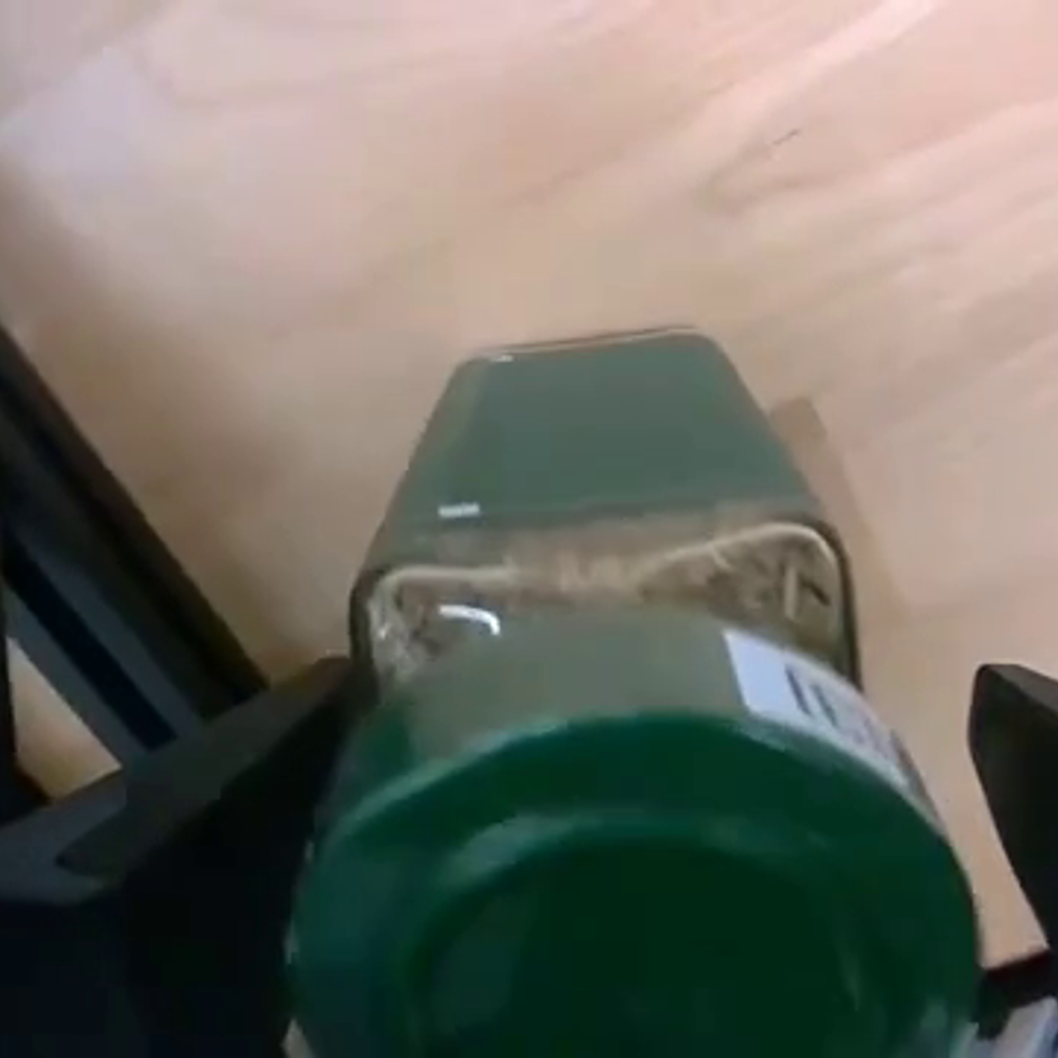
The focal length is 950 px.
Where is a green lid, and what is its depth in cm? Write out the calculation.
Location: (639, 883)
Opposite edges: (318, 850), (947, 850)
Size in pixels = 947 - 318 = 629 px
True size: about 3.6 cm
Distance from the camera = focal length * true size / size in pixels = 950 * 3.6 / 629 = 5.4 cm
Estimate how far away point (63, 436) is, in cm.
15.4
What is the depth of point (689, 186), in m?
0.144
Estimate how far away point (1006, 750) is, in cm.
9.7
